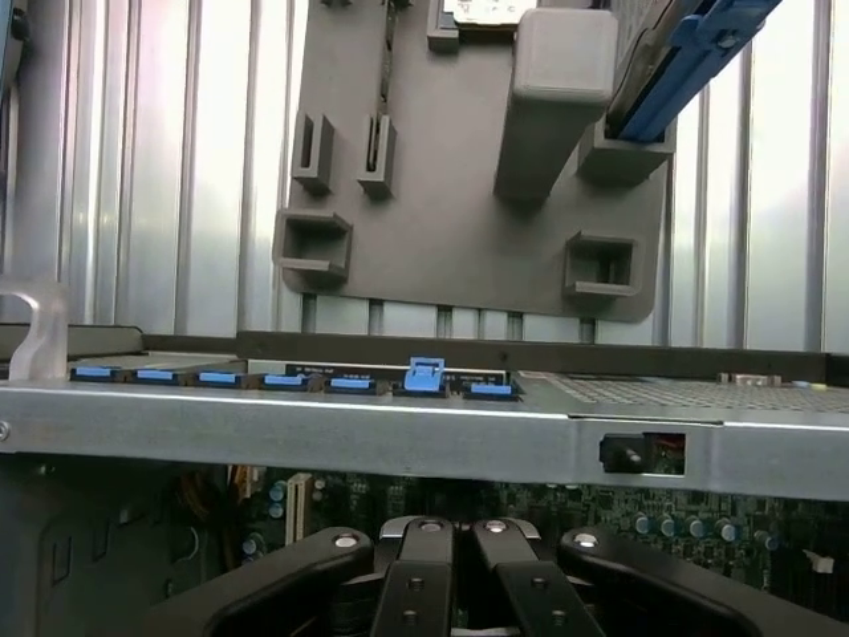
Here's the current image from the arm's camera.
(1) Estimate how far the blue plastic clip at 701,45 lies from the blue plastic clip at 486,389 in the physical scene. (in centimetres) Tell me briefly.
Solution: They're about 13.9 centimeters apart.
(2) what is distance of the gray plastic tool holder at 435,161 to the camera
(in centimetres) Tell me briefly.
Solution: Estimated at 30.0 centimeters.
